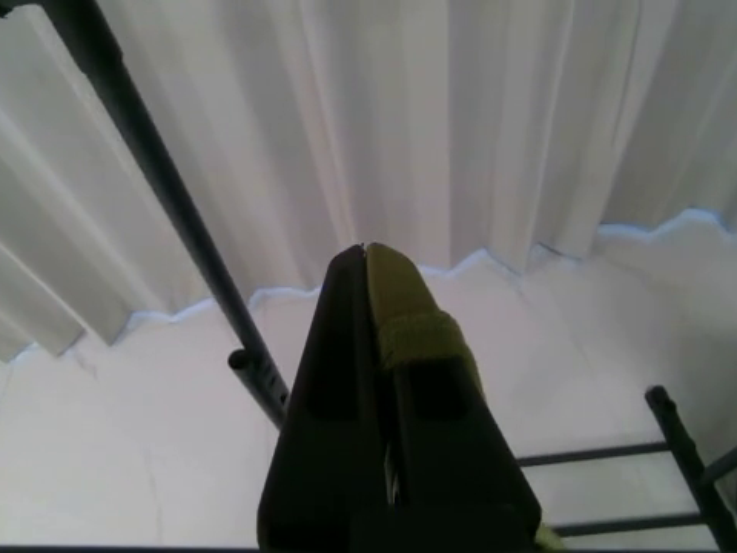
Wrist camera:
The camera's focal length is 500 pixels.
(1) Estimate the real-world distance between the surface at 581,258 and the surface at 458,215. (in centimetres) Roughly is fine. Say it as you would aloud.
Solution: Forty centimetres.
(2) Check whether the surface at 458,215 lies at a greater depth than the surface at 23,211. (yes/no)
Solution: Yes.
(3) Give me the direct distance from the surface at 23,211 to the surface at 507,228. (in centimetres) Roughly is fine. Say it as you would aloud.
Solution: One hundred seventeen centimetres.
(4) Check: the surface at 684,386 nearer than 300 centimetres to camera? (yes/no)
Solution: Yes.
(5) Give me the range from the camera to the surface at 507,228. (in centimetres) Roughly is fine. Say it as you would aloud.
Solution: One hundred thirty-three centimetres.
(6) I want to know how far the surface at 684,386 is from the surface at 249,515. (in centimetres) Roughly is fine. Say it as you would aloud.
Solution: One hundred four centimetres.
